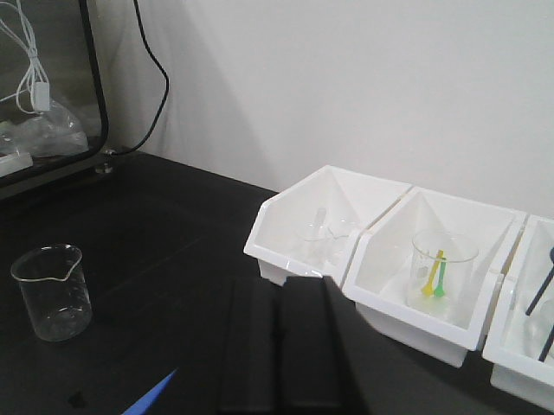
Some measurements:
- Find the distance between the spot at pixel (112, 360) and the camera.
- 509 mm
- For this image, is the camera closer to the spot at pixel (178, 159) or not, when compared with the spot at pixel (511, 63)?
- Nope
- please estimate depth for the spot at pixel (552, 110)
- 576 mm
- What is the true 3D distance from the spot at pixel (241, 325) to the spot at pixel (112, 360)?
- 486 mm
